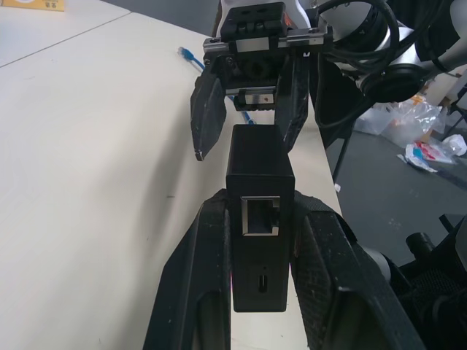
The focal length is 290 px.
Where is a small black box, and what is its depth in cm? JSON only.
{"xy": [260, 174], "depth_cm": 8.0}
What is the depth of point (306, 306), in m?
0.07
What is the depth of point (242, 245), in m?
0.09
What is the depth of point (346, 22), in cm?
25.9
